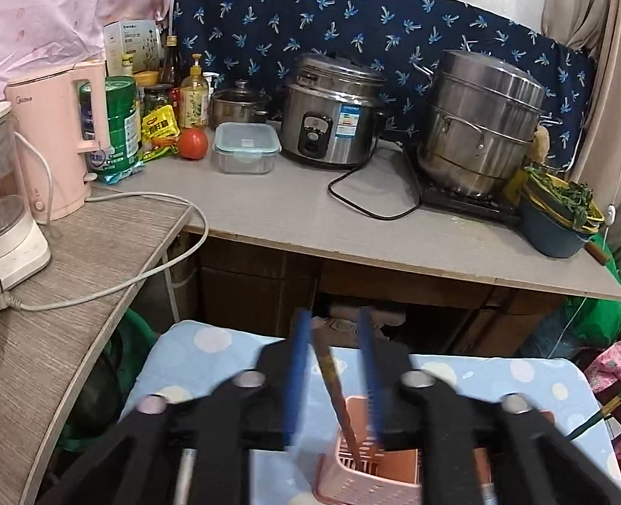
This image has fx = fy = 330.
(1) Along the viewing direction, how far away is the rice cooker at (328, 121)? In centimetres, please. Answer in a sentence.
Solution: Relative to the camera, the rice cooker at (328, 121) sits at a depth of 69.3 centimetres.
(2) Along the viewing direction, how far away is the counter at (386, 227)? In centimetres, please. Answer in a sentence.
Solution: Relative to the camera, the counter at (386, 227) sits at a depth of 61.7 centimetres.
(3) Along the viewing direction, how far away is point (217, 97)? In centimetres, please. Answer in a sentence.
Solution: Relative to the camera, point (217, 97) sits at a depth of 84.8 centimetres.
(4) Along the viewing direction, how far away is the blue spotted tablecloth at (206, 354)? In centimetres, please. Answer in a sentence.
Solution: Relative to the camera, the blue spotted tablecloth at (206, 354) sits at a depth of 38.8 centimetres.
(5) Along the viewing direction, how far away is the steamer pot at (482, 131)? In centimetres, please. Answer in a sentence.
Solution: Relative to the camera, the steamer pot at (482, 131) sits at a depth of 58.4 centimetres.
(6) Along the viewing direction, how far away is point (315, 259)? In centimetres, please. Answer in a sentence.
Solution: Relative to the camera, point (315, 259) sits at a depth of 71.8 centimetres.
